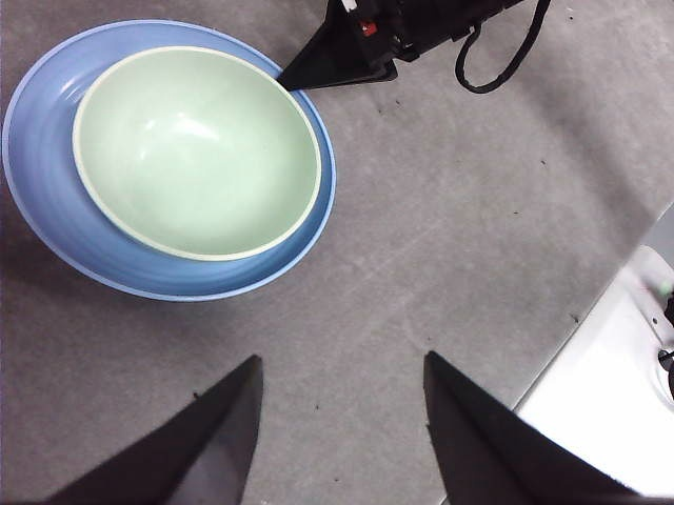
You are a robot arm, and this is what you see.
the green bowl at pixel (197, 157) L/R of the jaws: left
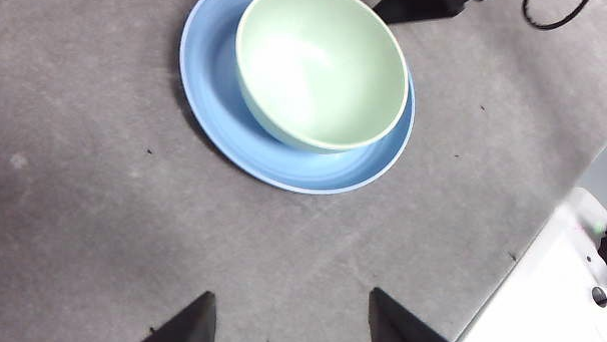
the green bowl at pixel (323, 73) L/R of the jaws: right
